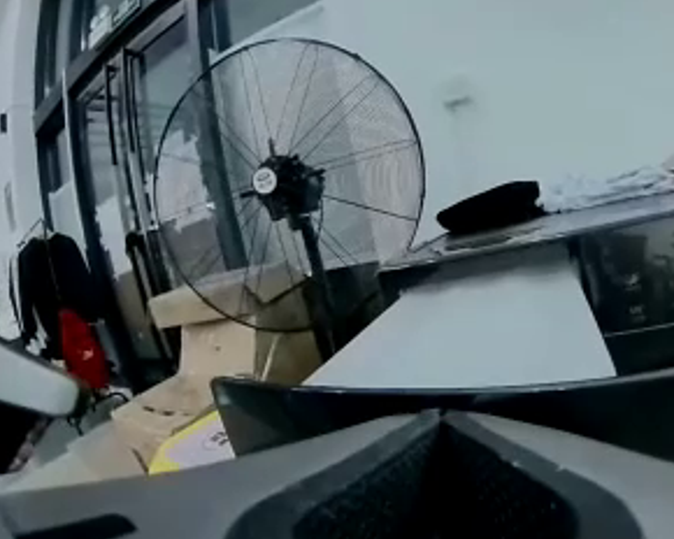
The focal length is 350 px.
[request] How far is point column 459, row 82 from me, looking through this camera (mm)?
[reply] 935 millimetres or so.
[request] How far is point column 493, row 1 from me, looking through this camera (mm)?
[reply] 817 millimetres or so.
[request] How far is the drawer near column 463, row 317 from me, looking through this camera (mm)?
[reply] 237 millimetres or so.
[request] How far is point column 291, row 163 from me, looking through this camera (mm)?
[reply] 956 millimetres or so.
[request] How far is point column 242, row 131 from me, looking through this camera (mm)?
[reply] 1846 millimetres or so.
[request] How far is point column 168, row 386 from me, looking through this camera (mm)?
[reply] 1426 millimetres or so.
